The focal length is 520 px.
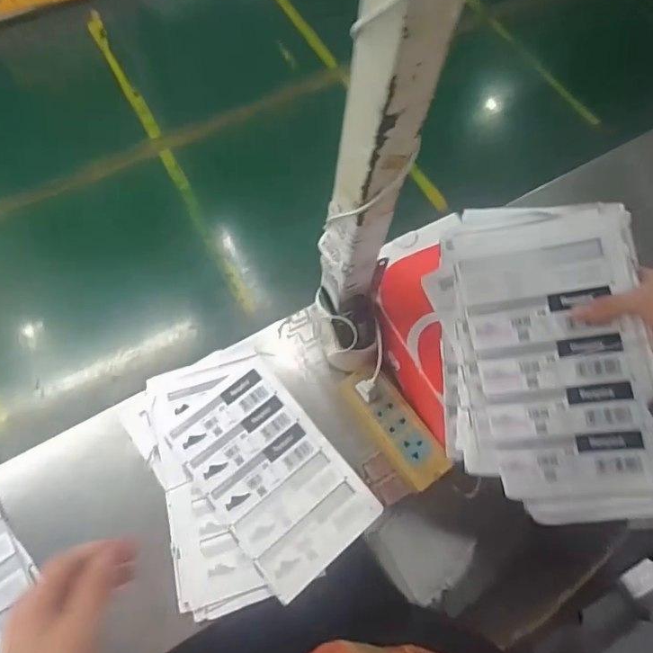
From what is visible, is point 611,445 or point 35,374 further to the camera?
point 35,374

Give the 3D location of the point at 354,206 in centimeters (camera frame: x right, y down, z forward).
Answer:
(2.3, -10.0, 42.6)

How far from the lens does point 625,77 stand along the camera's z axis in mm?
1132

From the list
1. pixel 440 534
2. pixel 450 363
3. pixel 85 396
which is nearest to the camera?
pixel 450 363

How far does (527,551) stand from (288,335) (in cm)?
73.3

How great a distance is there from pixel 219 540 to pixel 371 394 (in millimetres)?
236

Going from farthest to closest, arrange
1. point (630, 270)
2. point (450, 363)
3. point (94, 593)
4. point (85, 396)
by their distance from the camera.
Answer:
point (85, 396) > point (450, 363) > point (630, 270) > point (94, 593)

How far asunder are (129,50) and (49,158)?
30.6 centimetres

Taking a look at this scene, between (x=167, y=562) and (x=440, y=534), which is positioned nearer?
(x=167, y=562)

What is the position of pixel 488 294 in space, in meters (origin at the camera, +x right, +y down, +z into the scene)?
(0.154, -0.032, 0.504)

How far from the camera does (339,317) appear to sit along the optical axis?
59.7 cm

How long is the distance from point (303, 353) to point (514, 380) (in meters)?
0.277

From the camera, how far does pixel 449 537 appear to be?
105.4 cm

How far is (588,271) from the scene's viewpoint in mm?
486

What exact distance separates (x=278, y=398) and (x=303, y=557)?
0.574ft

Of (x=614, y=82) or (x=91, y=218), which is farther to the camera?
(x=614, y=82)

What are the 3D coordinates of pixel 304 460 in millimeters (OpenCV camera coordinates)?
(-27, 155, 625)

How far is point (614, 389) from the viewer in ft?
1.608

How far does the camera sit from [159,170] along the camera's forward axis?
799mm

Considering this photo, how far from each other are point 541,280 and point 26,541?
0.608 meters

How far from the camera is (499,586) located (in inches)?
40.82

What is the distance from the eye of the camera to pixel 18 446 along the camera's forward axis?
63.9 cm

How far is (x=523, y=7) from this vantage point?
1.239 meters
